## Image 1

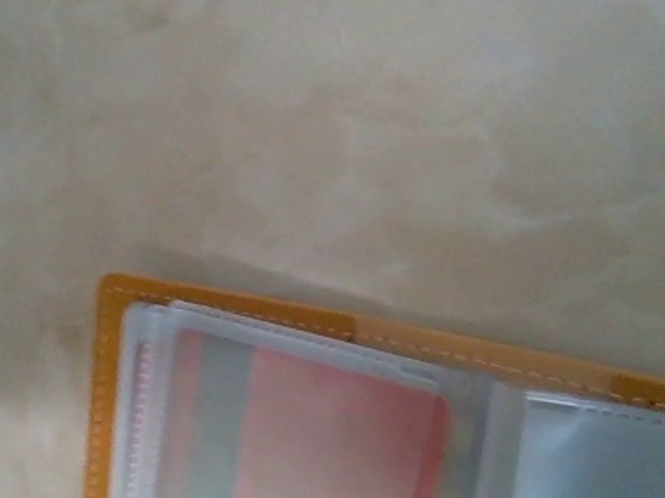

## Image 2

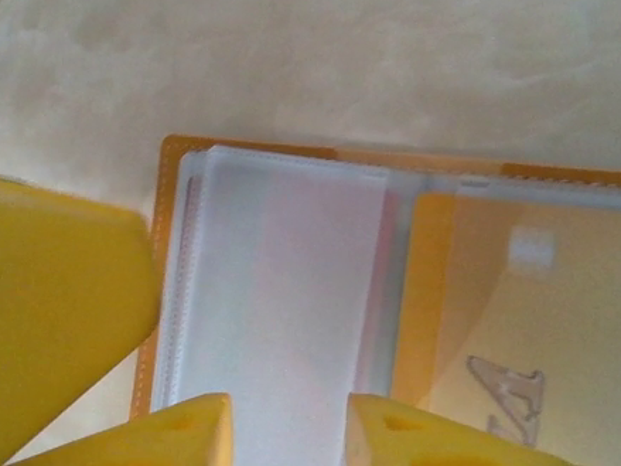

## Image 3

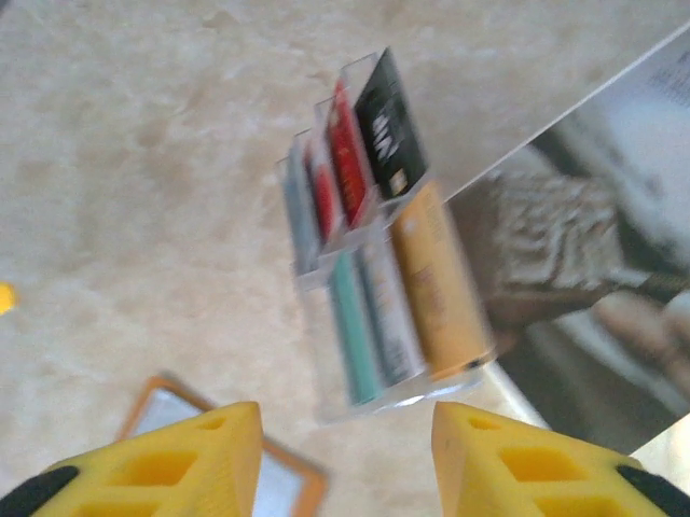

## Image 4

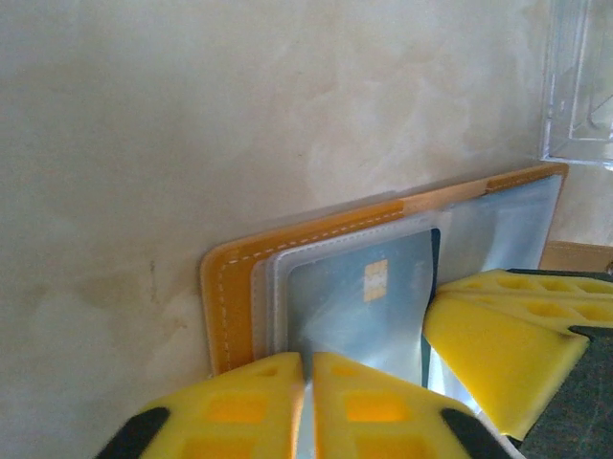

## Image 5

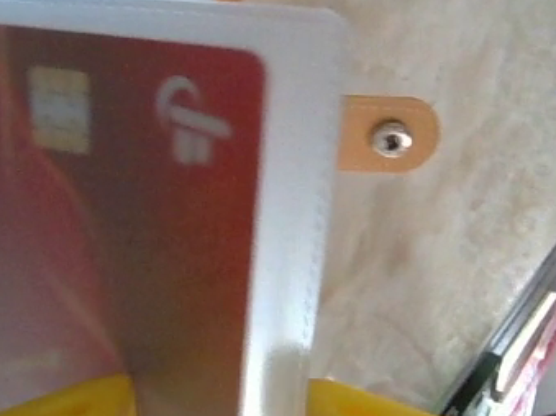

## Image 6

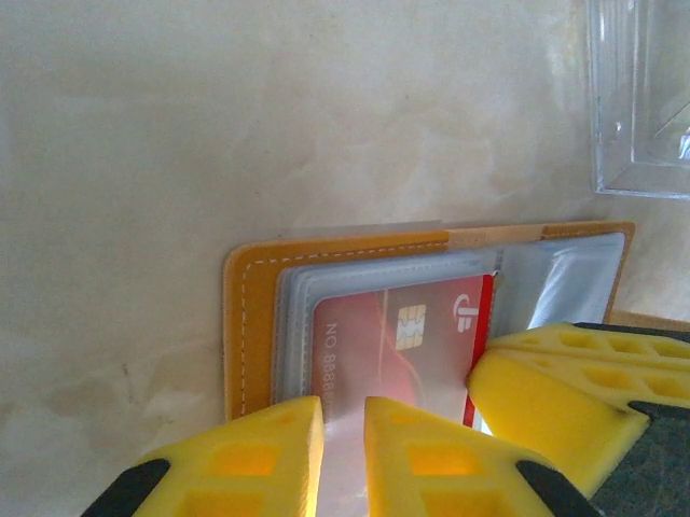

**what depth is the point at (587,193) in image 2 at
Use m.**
Around 0.117 m

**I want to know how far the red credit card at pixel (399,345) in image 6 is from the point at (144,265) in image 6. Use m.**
Around 0.060 m

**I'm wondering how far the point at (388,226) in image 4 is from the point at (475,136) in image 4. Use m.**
Around 0.049 m

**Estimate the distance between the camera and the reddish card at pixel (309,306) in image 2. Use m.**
Around 0.144 m

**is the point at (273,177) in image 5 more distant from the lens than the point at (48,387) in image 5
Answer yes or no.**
No

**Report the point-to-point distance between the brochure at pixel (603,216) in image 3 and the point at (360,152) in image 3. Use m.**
Around 0.148 m

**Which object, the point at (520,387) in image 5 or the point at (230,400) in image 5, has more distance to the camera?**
The point at (520,387) in image 5

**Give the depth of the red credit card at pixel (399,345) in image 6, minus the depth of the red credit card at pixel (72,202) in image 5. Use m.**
0.020 m

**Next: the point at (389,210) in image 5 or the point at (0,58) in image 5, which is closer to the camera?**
The point at (0,58) in image 5

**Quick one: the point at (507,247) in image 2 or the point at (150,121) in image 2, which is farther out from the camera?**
The point at (150,121) in image 2

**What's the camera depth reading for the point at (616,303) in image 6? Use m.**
Around 0.193 m

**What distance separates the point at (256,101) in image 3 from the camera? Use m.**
Around 0.400 m

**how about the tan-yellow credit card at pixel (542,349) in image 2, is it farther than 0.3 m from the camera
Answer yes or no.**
No

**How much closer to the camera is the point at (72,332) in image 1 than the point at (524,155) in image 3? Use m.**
0.110 m

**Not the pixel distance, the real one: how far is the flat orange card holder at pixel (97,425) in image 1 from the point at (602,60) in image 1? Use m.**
Around 0.128 m

